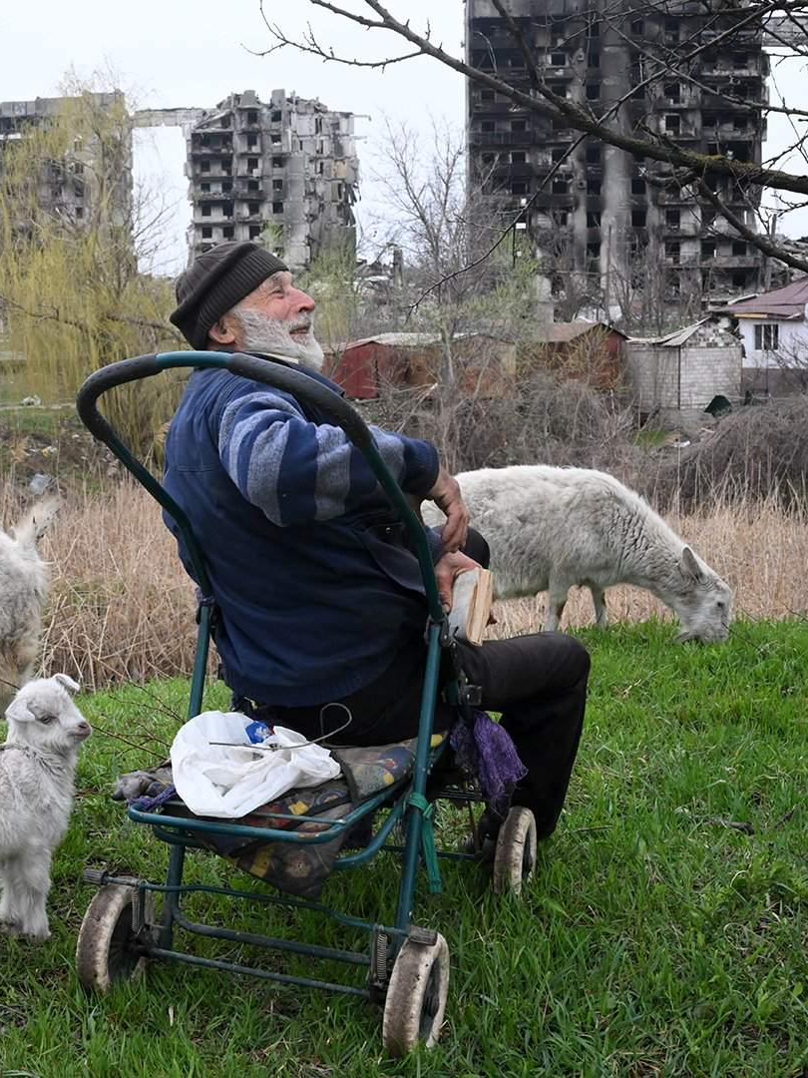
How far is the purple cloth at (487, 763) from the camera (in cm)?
383.6
